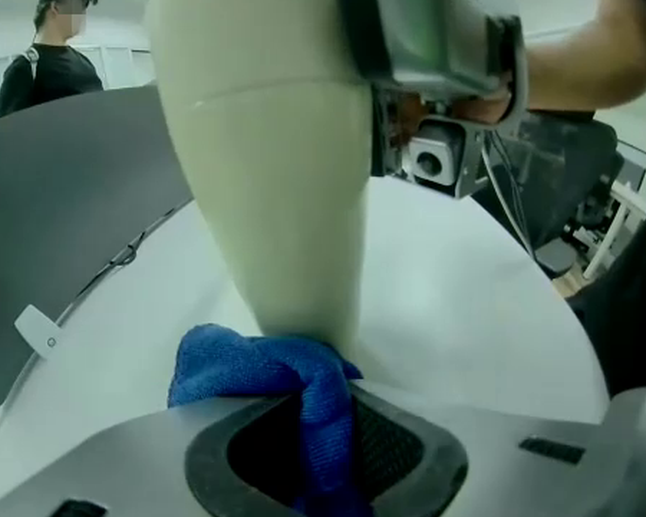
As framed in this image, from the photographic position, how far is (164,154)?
35.5 centimetres

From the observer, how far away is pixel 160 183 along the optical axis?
1.177 ft

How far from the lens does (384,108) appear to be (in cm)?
12.9

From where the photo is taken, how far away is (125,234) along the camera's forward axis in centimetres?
29.2

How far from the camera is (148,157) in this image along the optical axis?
0.32 metres

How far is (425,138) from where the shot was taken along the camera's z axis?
0.12m

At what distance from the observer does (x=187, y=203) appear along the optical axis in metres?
0.44

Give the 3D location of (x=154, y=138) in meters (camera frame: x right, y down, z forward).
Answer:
(-0.314, -0.234, 0.321)

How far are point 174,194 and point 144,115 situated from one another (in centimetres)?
17.0

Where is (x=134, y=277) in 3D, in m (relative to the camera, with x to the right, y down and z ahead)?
(-0.271, 0.023, 0.250)

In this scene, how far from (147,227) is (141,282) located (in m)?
0.16

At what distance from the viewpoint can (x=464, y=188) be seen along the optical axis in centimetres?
13.4

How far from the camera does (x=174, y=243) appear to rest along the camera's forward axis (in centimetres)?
31.4

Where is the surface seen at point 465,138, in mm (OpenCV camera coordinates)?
(86, -74, 111)
